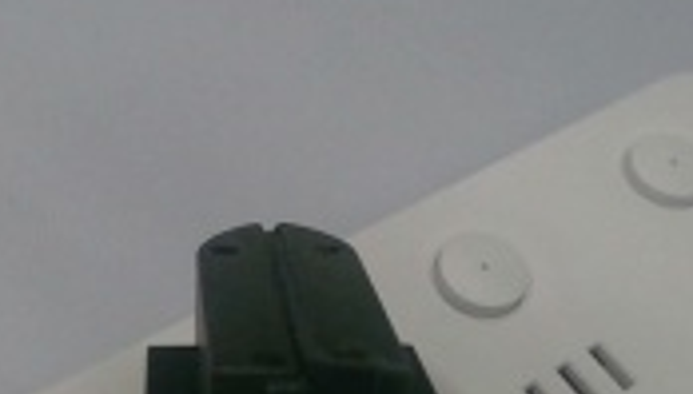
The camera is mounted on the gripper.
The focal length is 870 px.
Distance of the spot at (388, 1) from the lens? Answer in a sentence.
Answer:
The spot at (388, 1) sits about 22.0 centimetres away.
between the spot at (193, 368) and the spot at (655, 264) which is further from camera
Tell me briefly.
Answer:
Looks like the spot at (655, 264).
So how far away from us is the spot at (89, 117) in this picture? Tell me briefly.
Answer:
18.4 centimetres, roughly.
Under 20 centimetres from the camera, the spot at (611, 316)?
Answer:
Yes
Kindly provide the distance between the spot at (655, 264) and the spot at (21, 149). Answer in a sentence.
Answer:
That's roughly 12.1 centimetres.
